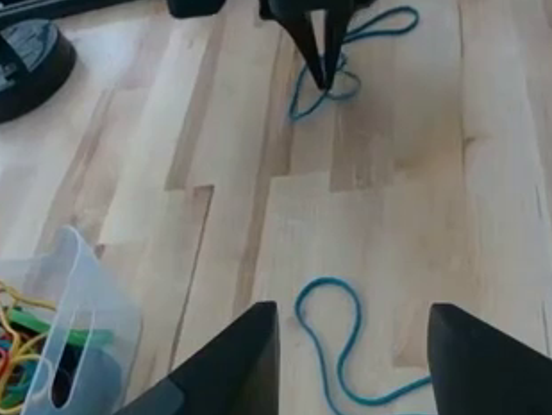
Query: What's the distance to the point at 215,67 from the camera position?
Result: 51.8 centimeters
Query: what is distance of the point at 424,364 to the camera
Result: 29.6 centimeters
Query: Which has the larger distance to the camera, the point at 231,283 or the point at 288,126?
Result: The point at 288,126
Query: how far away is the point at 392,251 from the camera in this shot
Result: 34.3 centimeters
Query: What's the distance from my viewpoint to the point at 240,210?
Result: 40.5 centimeters
